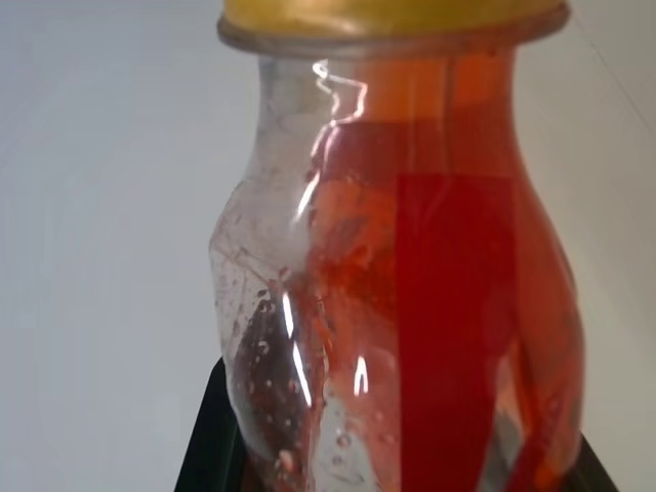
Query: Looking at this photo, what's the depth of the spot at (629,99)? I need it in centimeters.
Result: Approximately 22.3 centimeters.
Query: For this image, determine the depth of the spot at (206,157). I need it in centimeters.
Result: Roughly 32.2 centimeters.
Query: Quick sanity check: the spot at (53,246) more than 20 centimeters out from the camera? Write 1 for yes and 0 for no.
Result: 1
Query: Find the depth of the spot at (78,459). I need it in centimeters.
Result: 33.4 centimeters or so.
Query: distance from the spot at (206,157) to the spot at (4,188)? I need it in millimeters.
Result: Around 164 millimeters, point to point.
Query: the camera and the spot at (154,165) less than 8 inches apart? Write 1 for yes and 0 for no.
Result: 0
